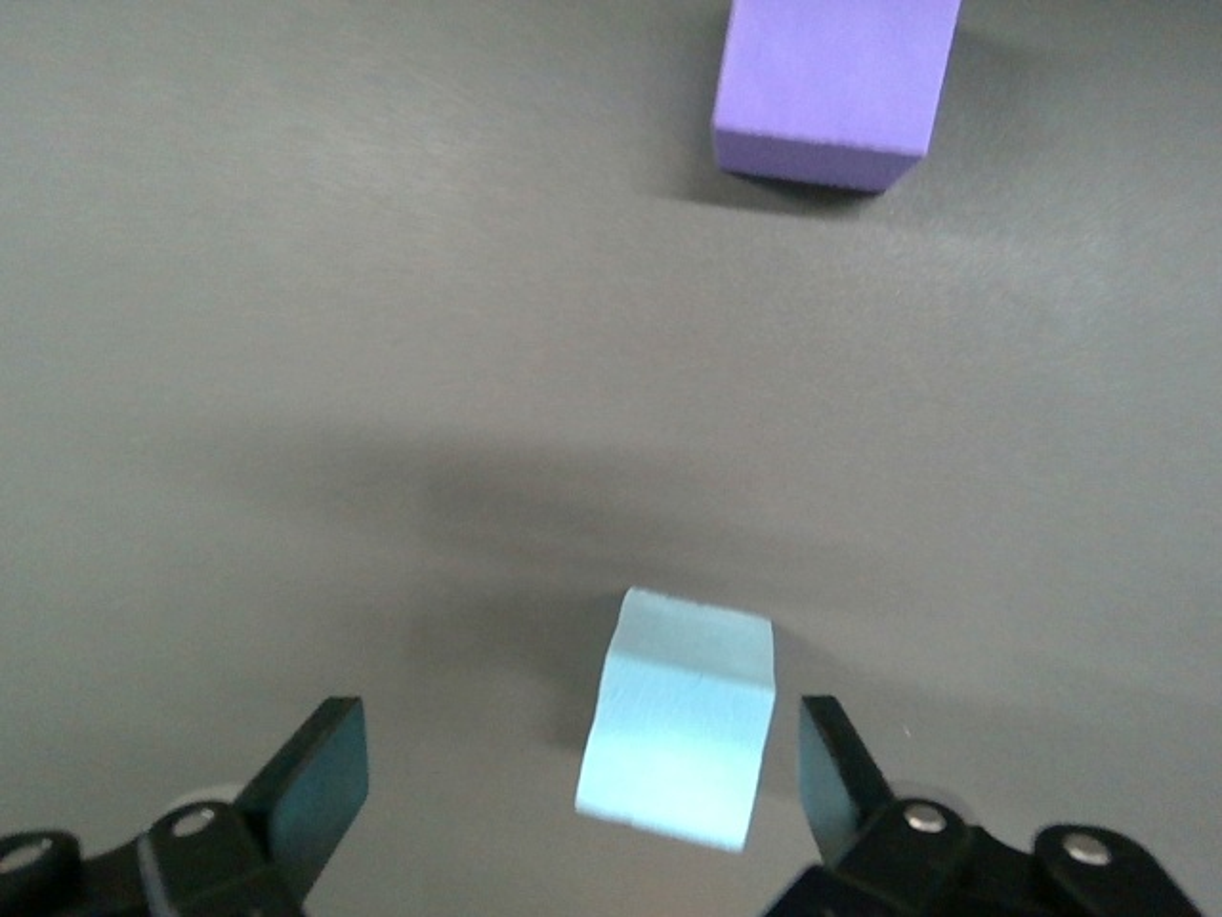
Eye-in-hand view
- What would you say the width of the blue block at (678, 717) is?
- 0.054 metres
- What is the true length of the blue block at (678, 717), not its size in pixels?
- 0.086 metres
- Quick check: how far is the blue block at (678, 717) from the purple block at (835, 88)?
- 0.195 metres
